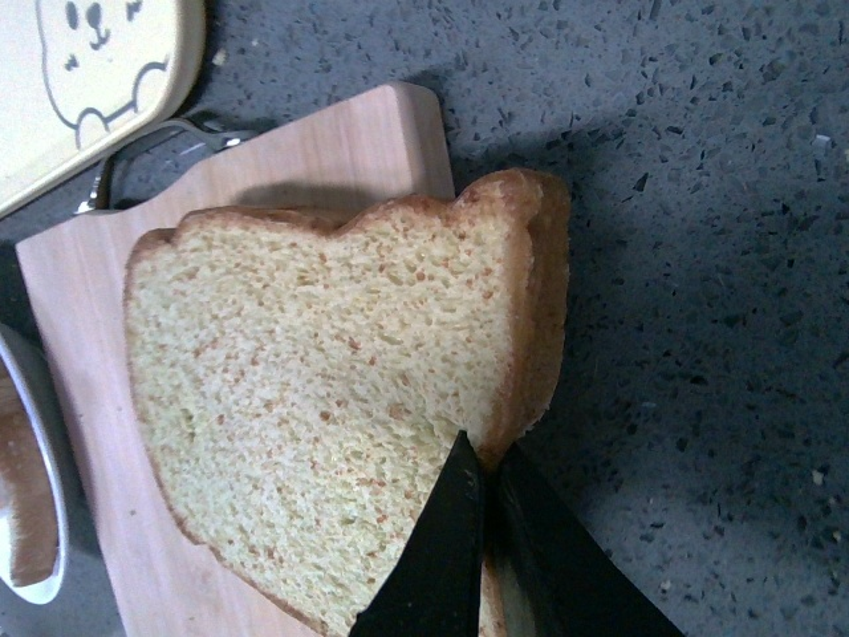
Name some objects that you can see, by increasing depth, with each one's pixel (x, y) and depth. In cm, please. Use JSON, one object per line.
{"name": "wooden cutting board", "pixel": [388, 141], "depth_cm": 11.5}
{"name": "cream bear-print tray", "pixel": [78, 77], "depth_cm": 20.8}
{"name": "white bowl", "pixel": [27, 368], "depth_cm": 24.9}

